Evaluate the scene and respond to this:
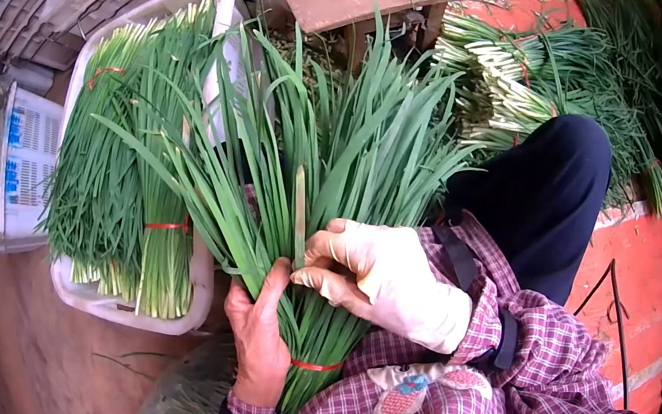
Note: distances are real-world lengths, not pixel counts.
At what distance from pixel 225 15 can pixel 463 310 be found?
1.864ft

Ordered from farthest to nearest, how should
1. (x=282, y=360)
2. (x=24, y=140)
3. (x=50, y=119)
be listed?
(x=50, y=119) > (x=24, y=140) > (x=282, y=360)

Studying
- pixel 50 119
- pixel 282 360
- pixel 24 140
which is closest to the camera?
pixel 282 360

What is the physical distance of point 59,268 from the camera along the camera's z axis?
0.52 m

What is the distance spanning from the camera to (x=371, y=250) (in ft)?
0.74

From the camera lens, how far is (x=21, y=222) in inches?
25.94

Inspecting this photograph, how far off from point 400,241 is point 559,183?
0.22m

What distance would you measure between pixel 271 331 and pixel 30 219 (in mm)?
1064

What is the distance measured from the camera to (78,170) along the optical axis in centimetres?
48.1

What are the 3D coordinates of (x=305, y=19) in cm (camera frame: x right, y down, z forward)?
(-2.7, -26.2, 37.8)

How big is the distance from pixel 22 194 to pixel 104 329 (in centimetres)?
61.0

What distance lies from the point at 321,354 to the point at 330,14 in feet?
1.41

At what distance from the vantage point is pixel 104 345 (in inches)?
33.27

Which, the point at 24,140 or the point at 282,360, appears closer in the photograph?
the point at 282,360

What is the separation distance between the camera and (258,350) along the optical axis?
25.9cm

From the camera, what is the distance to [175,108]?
0.45 metres

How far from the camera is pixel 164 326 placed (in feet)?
1.37

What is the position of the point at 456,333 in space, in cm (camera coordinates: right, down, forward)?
(10.4, 9.8, 22.4)

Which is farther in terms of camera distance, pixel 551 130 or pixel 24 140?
pixel 24 140

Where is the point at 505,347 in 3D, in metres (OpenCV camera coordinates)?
(0.158, 0.117, 0.225)

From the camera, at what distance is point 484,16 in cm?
72.7

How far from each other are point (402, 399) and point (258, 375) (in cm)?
13.4
